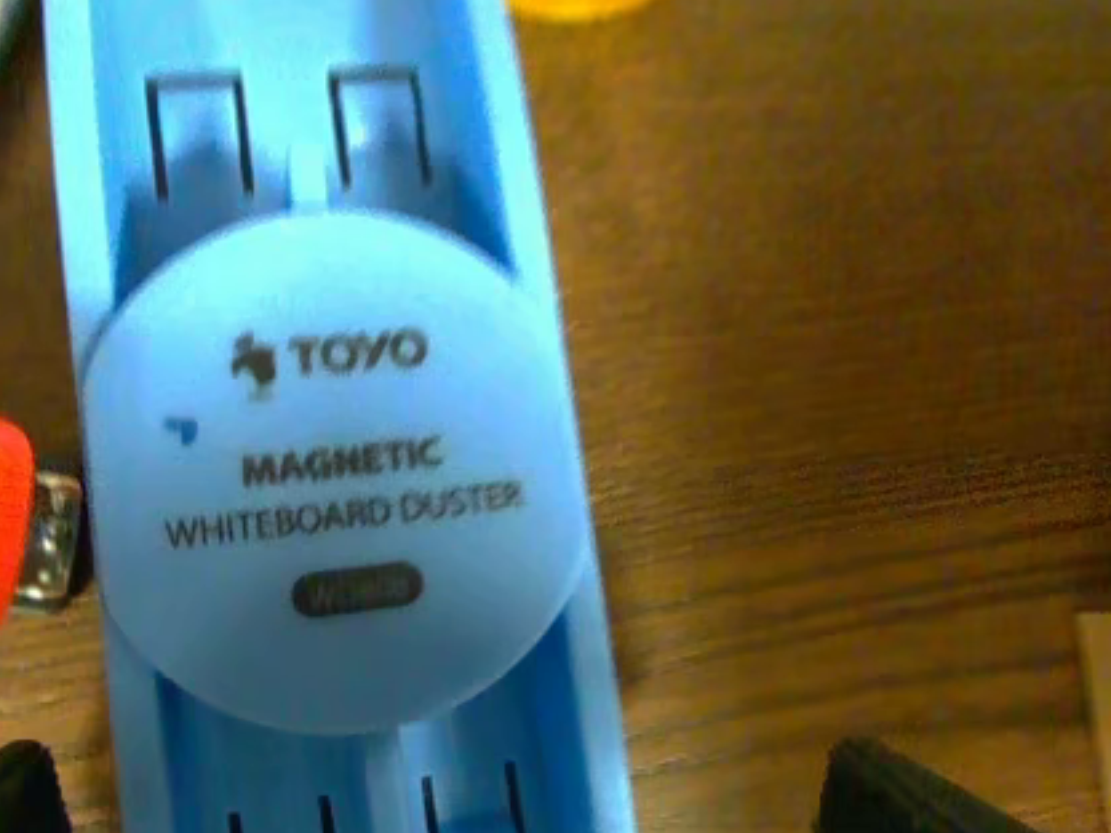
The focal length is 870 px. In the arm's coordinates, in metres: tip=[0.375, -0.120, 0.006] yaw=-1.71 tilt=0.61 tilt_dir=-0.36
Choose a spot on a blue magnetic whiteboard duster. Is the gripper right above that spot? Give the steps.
Blue magnetic whiteboard duster: pixel (364, 687)
Where the gripper would land: (433, 767)
Offset right in the image ≈ -0.010 m
Offset up in the image ≈ 0.012 m
Image right, in the arm's axes = (cos(yaw), sin(yaw)) = (cos(-1.71), sin(-1.71)) = (-0.139, -0.990)
Image up, in the arm's axes = (-sin(yaw), cos(yaw)) = (0.990, -0.139)
Move = offset right · image right + offset up · image up = -0.010 · (-0.139, -0.990) + 0.012 · (0.990, -0.139) = (0.013, 0.008) m
Target = tip + move = (0.375, -0.120) + (0.013, 0.008) = (0.388, -0.112) m
Distance to move = √(0.013² + 0.008²) = 0.015 m
Lined up (within 0.02 m)? 0.015 < 0.02, so yes
